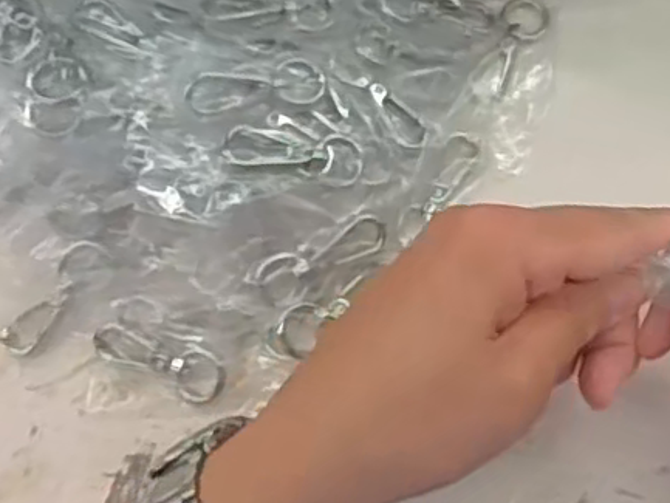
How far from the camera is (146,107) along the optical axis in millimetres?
360

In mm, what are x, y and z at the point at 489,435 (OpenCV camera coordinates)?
(47, 55, 272)

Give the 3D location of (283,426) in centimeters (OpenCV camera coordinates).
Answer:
(-1.5, 5.2, 27.8)

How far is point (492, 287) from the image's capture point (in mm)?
275

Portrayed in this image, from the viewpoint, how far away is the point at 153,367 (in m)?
0.383

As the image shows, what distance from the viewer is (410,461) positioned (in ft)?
0.896

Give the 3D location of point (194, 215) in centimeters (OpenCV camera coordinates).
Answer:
(-5.5, -1.4, 36.1)

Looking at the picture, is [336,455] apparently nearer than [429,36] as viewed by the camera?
Yes

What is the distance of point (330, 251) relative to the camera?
0.374 m

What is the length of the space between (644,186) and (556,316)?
0.421 ft

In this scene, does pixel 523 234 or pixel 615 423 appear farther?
pixel 615 423

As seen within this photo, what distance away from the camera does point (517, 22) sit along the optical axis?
40.9 centimetres

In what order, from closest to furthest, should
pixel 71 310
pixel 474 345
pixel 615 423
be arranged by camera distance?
pixel 474 345 → pixel 615 423 → pixel 71 310

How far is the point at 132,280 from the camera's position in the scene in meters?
0.388

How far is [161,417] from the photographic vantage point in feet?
1.242

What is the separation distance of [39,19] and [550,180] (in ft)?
0.734

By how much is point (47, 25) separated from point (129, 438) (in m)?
0.170

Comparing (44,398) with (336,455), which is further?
(44,398)

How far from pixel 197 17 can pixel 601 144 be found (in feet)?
0.602

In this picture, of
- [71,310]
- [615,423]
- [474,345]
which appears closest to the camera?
[474,345]

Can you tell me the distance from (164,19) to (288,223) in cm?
9.9

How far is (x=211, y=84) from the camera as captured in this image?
1.177 feet

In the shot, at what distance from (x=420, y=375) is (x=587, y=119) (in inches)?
7.19
